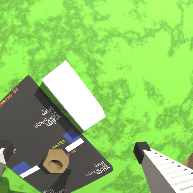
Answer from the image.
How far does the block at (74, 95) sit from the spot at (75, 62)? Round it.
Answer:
around 5 centimetres
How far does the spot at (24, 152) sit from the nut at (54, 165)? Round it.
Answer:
around 5 centimetres
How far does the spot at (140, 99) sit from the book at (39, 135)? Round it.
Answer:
around 15 centimetres
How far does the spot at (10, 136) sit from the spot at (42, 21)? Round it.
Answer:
around 16 centimetres
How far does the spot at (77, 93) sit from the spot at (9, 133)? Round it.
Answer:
around 12 centimetres
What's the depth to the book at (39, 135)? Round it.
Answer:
around 20 centimetres
